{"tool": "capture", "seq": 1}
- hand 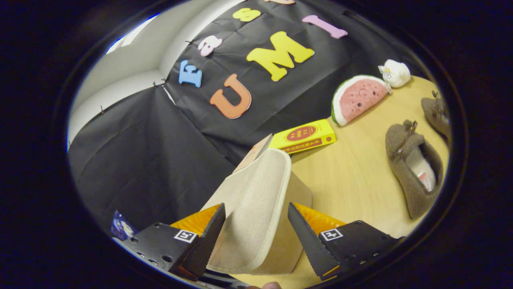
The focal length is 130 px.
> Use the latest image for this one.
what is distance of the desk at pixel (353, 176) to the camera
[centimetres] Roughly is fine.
23 cm from the camera.
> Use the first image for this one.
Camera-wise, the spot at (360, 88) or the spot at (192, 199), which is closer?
The spot at (360, 88) is closer.
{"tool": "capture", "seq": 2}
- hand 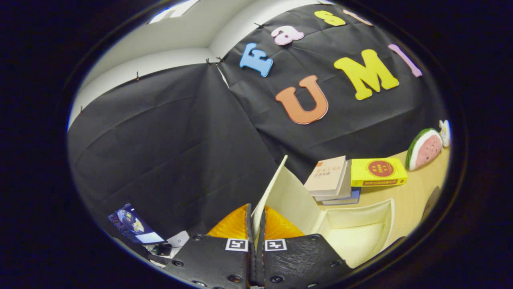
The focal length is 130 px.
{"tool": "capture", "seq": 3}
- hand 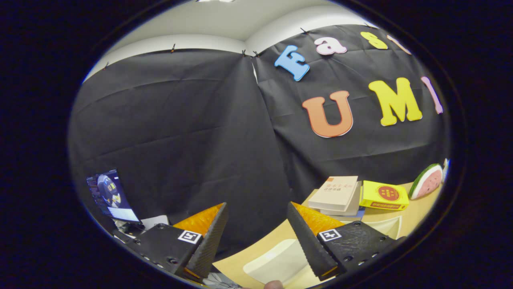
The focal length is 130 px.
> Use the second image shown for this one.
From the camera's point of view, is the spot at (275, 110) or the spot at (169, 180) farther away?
That would be the spot at (275, 110).
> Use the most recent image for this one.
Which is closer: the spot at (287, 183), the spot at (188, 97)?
Closer: the spot at (188, 97)
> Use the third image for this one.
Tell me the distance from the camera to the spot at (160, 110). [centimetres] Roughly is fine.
I'd estimate 57 cm.
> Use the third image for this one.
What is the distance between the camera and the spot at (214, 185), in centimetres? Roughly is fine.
I'd estimate 74 cm.
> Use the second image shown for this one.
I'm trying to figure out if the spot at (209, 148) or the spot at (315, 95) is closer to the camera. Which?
The spot at (315, 95) is closer to the camera.
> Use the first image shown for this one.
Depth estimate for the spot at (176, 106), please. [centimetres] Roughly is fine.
Depth: 101 cm.
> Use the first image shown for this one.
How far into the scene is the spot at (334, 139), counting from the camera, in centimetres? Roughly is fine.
The camera is 40 cm from the spot at (334, 139).
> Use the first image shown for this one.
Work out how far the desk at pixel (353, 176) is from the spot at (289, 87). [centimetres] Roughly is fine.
It's about 68 cm.
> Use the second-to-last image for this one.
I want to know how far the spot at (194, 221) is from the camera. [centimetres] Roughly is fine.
The depth is 66 cm.
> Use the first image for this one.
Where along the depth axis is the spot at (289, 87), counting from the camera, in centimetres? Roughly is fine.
Its depth is about 70 cm.
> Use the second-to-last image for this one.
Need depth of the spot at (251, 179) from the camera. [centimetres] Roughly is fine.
Depth: 90 cm.
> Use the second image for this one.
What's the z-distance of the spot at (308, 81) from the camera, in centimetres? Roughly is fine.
I'd say 68 cm.
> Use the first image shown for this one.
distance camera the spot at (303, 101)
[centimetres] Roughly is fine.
Somewhere near 71 cm.
